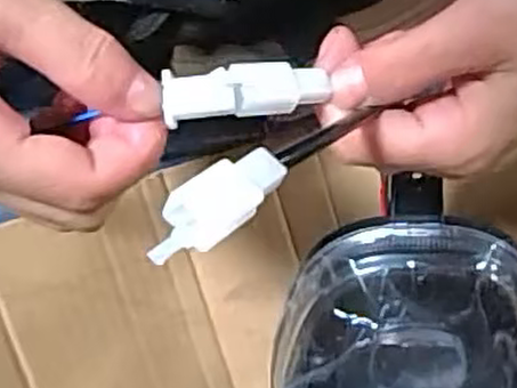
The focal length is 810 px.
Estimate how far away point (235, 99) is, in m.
0.223
